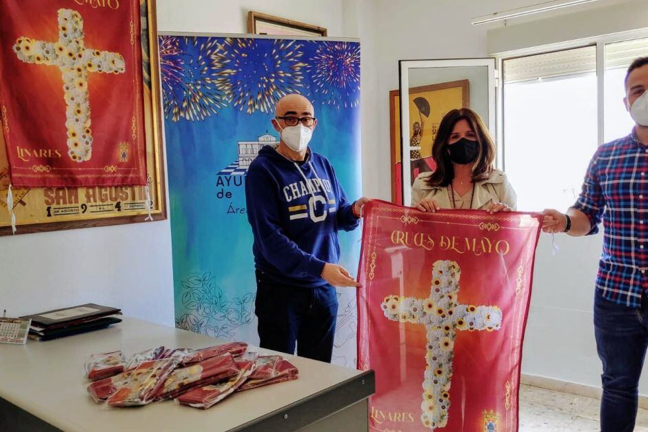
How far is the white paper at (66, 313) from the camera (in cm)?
198.2
